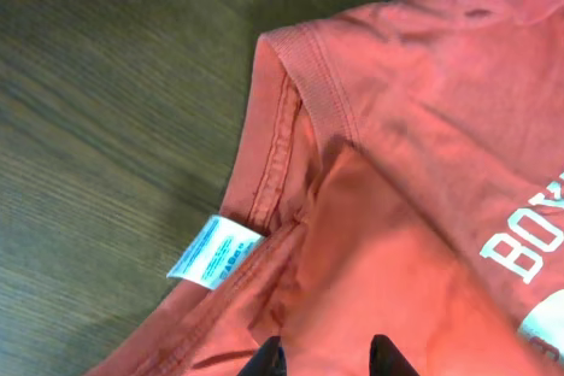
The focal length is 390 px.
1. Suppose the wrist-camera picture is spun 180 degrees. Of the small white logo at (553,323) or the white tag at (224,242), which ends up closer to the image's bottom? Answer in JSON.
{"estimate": "the white tag"}
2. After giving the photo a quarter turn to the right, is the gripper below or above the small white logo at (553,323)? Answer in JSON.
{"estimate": "above"}
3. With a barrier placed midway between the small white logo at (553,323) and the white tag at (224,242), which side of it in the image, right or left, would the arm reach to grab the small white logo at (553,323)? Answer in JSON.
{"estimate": "right"}
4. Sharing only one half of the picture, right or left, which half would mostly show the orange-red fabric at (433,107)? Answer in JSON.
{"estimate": "right"}
